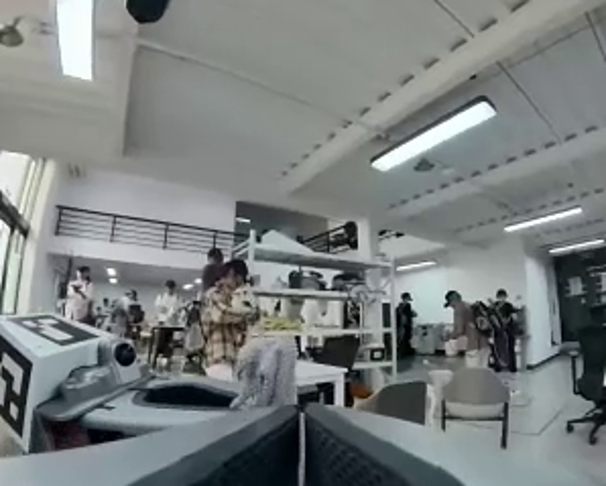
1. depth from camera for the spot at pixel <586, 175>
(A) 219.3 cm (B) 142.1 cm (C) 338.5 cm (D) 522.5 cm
(C)
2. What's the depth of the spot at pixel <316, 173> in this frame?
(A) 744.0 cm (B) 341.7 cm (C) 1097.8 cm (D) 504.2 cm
(B)
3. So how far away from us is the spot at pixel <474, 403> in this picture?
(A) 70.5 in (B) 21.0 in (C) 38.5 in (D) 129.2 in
(A)
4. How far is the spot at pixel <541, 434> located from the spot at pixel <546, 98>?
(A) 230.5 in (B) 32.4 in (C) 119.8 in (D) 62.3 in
(C)
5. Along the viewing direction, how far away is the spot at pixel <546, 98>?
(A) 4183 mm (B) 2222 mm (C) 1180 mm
(B)
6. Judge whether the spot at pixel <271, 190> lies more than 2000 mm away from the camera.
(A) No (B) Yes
(B)
